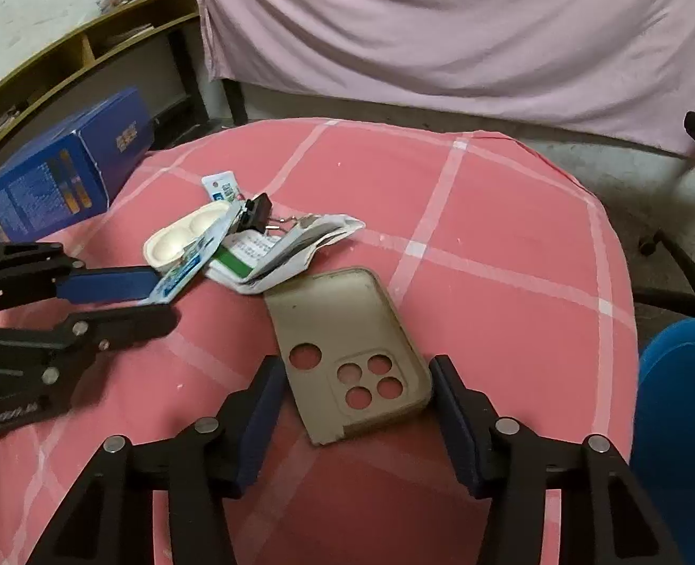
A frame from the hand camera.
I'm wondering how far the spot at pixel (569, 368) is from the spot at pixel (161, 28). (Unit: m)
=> about 1.290 m
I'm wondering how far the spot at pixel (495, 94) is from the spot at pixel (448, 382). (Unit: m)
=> about 0.921 m
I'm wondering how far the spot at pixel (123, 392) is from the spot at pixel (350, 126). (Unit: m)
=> about 0.233 m
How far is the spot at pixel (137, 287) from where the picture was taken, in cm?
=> about 14.6 cm
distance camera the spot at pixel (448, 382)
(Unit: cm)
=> about 9.7 cm
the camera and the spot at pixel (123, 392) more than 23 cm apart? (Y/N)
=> N
